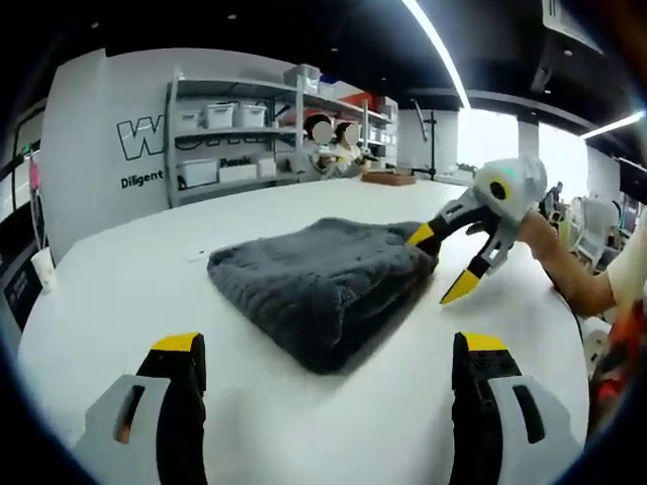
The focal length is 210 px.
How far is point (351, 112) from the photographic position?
3325 millimetres

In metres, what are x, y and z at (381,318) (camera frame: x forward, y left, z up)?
(0.193, -0.053, -0.074)

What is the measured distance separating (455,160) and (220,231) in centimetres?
587.4

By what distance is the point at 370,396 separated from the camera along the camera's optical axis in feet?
0.398

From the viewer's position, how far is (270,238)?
0.354m

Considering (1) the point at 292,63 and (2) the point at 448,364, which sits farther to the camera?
(1) the point at 292,63

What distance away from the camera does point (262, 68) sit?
7.226 ft

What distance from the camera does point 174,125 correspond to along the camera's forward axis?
1288 millimetres

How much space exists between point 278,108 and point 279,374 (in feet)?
10.777

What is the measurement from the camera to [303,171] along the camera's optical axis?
168.4 centimetres

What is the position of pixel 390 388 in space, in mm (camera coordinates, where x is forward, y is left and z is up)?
(126, -47, -108)

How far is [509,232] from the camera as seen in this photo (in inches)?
7.37

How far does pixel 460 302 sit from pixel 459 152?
587.7 centimetres

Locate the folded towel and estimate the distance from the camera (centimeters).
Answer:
(318, 283), 14.9 centimeters

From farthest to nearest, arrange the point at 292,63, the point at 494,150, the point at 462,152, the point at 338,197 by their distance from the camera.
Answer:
1. the point at 462,152
2. the point at 494,150
3. the point at 292,63
4. the point at 338,197

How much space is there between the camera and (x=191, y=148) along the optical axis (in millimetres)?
1960

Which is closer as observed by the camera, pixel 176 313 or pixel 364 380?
pixel 364 380

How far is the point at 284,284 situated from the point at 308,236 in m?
0.205
